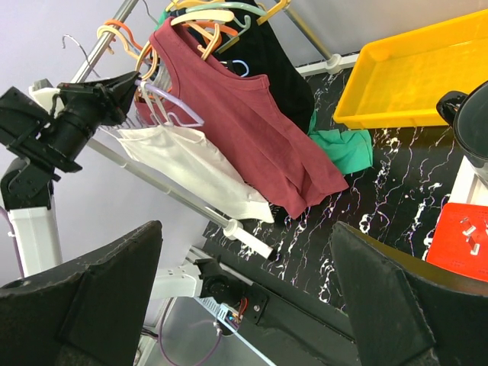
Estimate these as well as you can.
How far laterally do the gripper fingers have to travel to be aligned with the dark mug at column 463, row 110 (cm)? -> Right: 18.6 cm.
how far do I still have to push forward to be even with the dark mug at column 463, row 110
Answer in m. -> About 0.128 m.
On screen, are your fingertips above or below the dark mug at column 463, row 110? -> Below.
